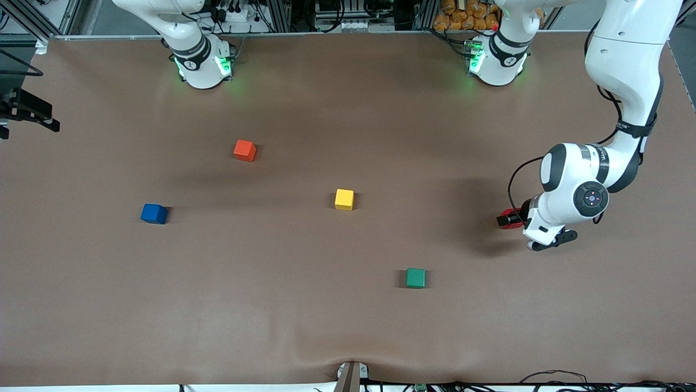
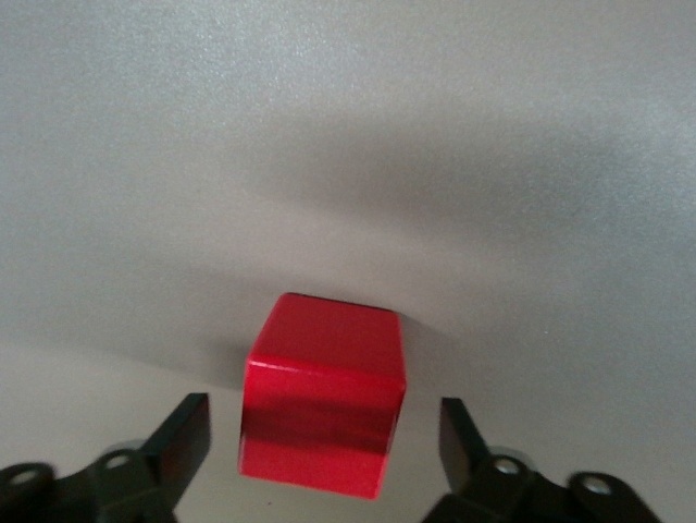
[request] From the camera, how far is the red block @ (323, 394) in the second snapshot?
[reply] approx. 12.7 cm
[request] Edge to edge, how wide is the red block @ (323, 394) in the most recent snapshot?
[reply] approx. 4.8 cm
